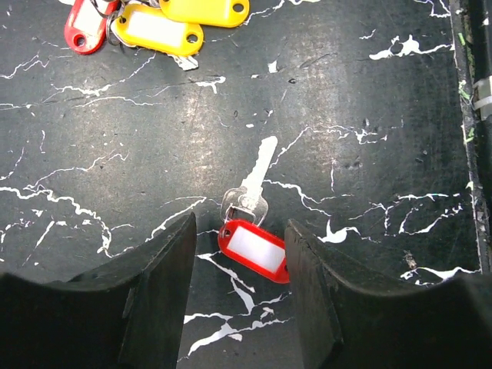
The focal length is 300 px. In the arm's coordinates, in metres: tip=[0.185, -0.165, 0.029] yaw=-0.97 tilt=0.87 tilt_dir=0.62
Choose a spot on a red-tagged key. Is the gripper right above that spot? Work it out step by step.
Red-tagged key: pixel (244, 242)
Where the gripper would land: (237, 221)
Gap right in the image ≈ 0.004 m
Gap up in the image ≈ -0.011 m
Image right, in the arm's axes = (cos(yaw), sin(yaw)) = (cos(-0.97), sin(-0.97)) = (0.565, -0.825)
Image up, in the arm's axes = (-sin(yaw), cos(yaw)) = (0.825, 0.565)
Move = gap right * image right + gap up * image up = 0.004 * (0.565, -0.825) + (-0.011) * (0.825, 0.565) = (-0.007, -0.010) m
Target = tip + move = (0.185, -0.165) + (-0.007, -0.010) = (0.178, -0.175) m
Distance to move = sqrt((-0.007)^2 + (-0.010)^2) = 0.012 m
Lined up (within 0.02 m)? 0.012 < 0.02, so yes
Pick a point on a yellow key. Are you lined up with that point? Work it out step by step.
Yellow key: pixel (221, 13)
Where the gripper would land: (237, 221)
Gap right in the image ≈ -0.009 m
Gap up in the image ≈ 0.111 m
Image right, in the arm's axes = (cos(yaw), sin(yaw)) = (cos(-0.97), sin(-0.97)) = (0.565, -0.825)
Image up, in the arm's axes = (-sin(yaw), cos(yaw)) = (0.825, 0.565)
Move = gap right * image right + gap up * image up = -0.009 * (0.565, -0.825) + 0.111 * (0.825, 0.565) = (0.086, 0.070) m
Target = tip + move = (0.185, -0.165) + (0.086, 0.070) = (0.271, -0.095) m
Distance to move = sqrt(0.086^2 + 0.070^2) = 0.111 m
Lined up (within 0.02 m)? 0.111 >= 0.02, so no
